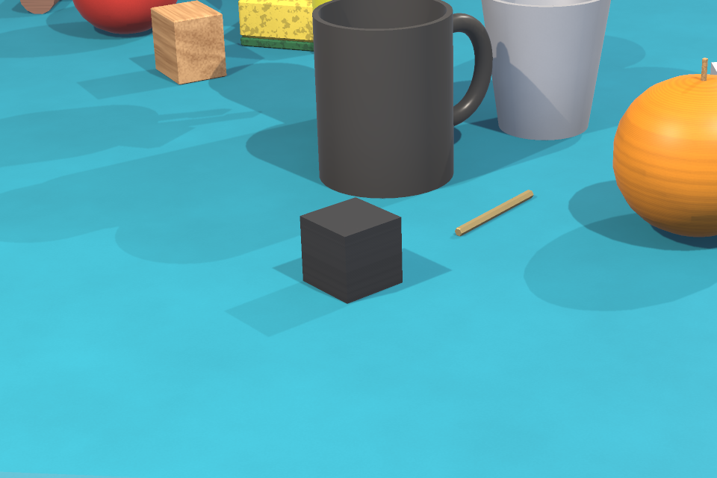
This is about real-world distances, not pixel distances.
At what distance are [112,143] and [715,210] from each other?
0.349 metres

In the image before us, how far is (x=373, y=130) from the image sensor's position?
740 millimetres

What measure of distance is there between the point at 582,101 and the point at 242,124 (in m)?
0.196

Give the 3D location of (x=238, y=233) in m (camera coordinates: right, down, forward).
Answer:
(-0.058, -0.003, 0.719)

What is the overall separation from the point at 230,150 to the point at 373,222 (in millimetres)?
201

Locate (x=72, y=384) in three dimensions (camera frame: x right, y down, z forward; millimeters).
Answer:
(-113, 57, 587)

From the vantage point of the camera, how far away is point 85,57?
1.000 metres

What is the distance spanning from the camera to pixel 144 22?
102.6 centimetres

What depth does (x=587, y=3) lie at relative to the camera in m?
0.788

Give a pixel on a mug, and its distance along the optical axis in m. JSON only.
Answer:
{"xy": [391, 93], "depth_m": 0.732}

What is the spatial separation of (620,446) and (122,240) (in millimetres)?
285

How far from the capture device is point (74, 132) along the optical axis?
861 millimetres

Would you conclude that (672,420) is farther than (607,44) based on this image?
No

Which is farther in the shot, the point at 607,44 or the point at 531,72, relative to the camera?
the point at 607,44

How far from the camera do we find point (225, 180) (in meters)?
0.784

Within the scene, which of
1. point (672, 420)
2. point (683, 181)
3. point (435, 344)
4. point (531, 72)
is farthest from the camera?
point (531, 72)

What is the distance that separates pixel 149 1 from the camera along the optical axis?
1.016 meters

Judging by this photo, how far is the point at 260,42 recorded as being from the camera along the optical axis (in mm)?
1006
